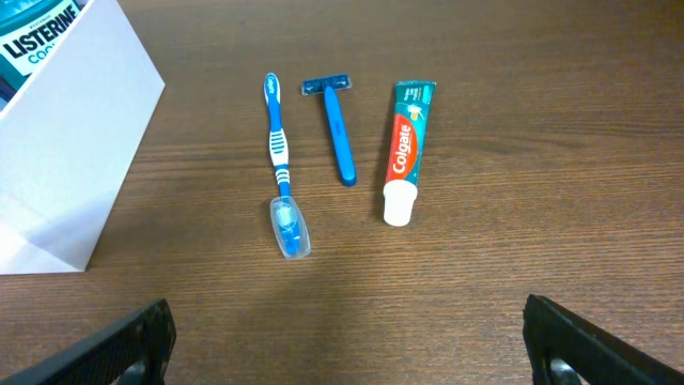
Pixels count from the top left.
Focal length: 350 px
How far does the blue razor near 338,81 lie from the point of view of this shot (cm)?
Depth: 30.3 cm.
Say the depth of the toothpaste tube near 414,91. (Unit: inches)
Estimated at 11.1 in.
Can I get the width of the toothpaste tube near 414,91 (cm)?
I'd estimate 2.1 cm.
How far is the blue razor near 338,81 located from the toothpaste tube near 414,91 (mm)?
Best guess: 67 mm.
